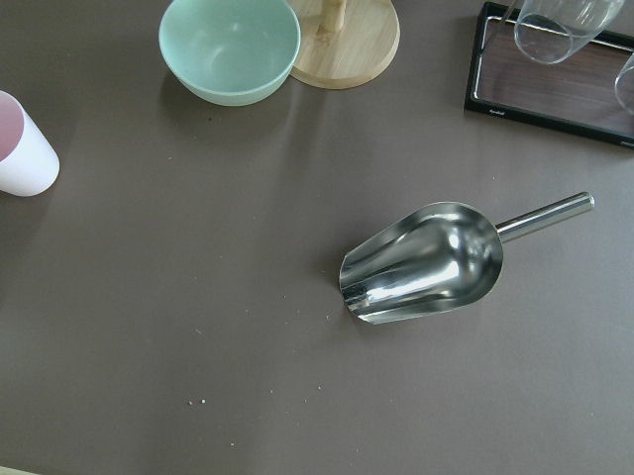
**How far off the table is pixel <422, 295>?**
2.4 cm.

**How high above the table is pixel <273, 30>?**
3.3 cm.

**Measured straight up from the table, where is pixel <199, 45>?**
2.0 cm.

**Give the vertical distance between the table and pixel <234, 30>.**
1.9 cm.

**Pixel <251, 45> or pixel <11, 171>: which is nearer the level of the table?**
Pixel <251, 45>.

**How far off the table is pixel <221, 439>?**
0.0 cm.

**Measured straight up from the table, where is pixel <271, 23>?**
3.6 cm.

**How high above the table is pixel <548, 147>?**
0.0 cm.

